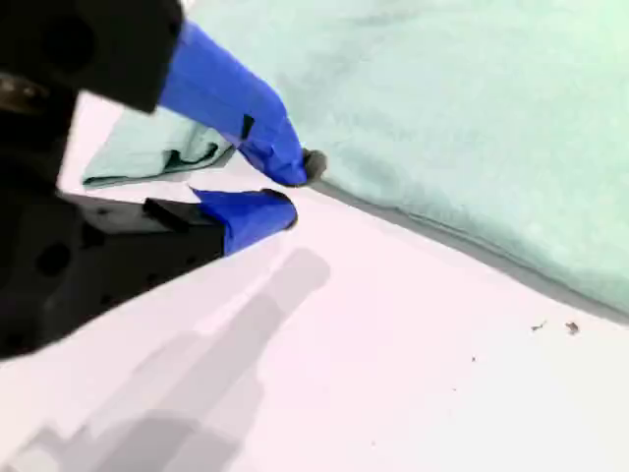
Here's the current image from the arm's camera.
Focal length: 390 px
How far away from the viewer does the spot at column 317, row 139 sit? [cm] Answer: 14.2 cm
